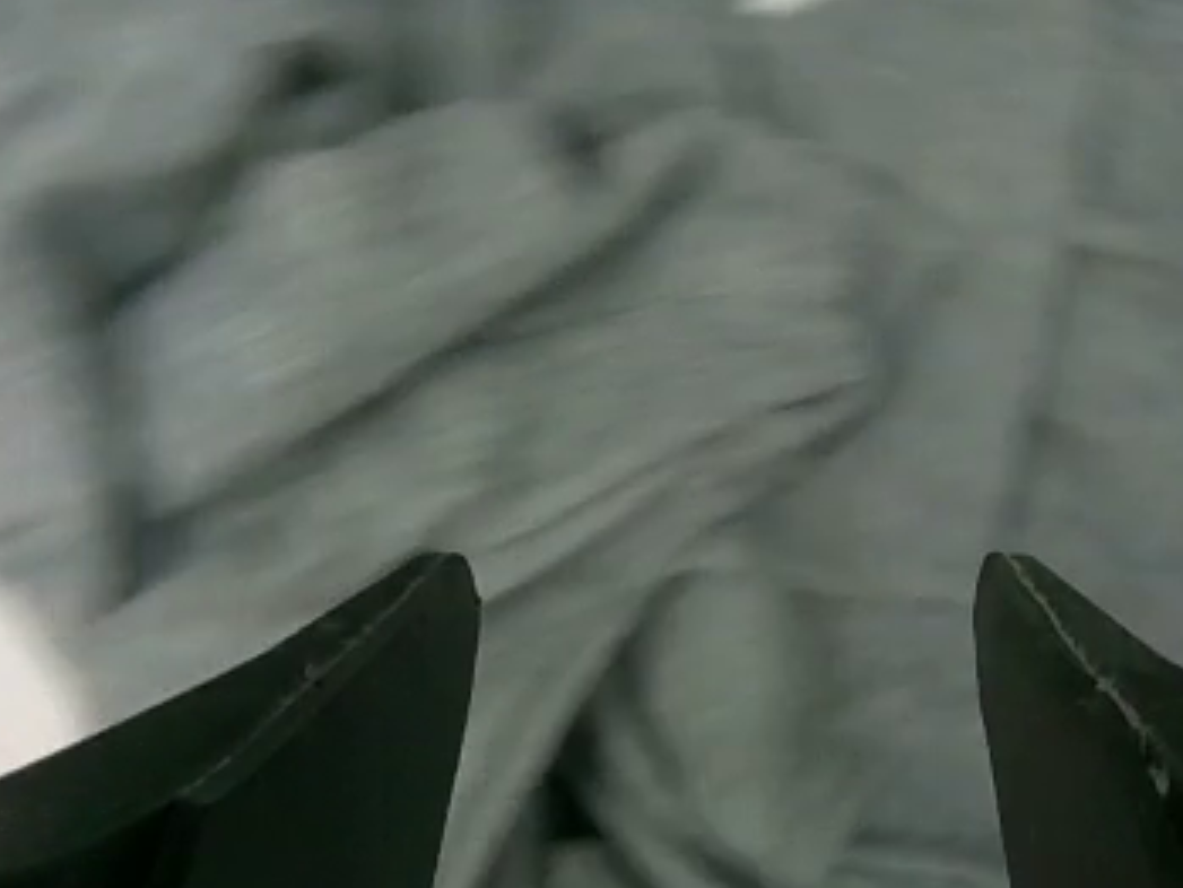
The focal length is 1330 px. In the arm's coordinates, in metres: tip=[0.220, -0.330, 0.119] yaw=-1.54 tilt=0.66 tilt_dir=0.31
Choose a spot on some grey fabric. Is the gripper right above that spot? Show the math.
Grey fabric: pixel (394, 215)
Where the gripper would land: (854, 392)
Offset right in the picture ≈ -0.064 m
Offset up in the picture ≈ 0.035 m
Picture right, in the arm's axes = (cos(yaw), sin(yaw)) = (cos(-1.54), sin(-1.54)) = (0.031, -1.000)
Picture up, in the arm's axes = (-sin(yaw), cos(yaw)) = (1.000, 0.031)
Move = offset right · picture right + offset up · picture up = -0.064 · (0.031, -1.000) + 0.035 · (1.000, 0.031) = (0.033, 0.065) m
New position = tip + move = (0.220, -0.330) + (0.033, 0.065) = (0.253, -0.265) m
Distance to move = √(0.033² + 0.065²) = 0.073 m
Lined up (within 0.02 m)? 0.073 ≥ 0.02, so no
